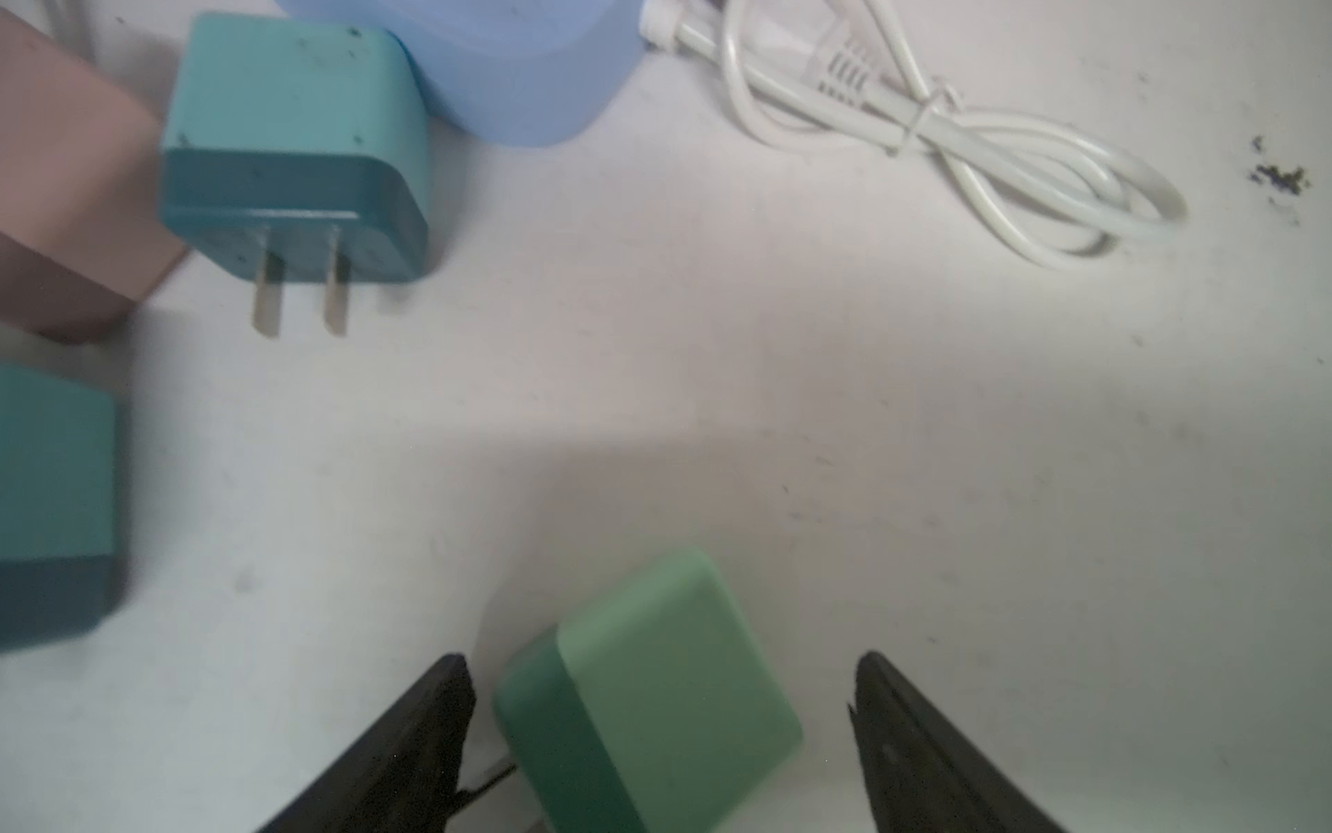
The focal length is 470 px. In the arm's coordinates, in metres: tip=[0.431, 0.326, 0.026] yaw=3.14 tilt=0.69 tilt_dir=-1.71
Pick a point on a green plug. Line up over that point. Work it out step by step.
Green plug: pixel (649, 720)
Going straight down, the gripper lands at: (659, 675)
Offset right in the picture ~ -0.003 m
Offset up in the picture ~ -0.004 m
Picture right, in the arm's axes = (cos(yaw), sin(yaw)) = (cos(3.14), sin(3.14)) = (-1.000, 0.002)
Picture up, in the arm's axes = (-sin(yaw), cos(yaw)) = (-0.002, -1.000)
Move = offset right * picture right + offset up * picture up = -0.003 * (-1.000, 0.002) + (-0.004) * (-0.002, -1.000) = (0.003, 0.004) m
Target = tip + move = (0.431, 0.326) + (0.003, 0.004) = (0.434, 0.330) m
Distance to move = sqrt(0.003**2 + 0.004**2) = 0.005 m
Lined up before the move (within 0.02 m)? 0.005 < 0.02, so yes
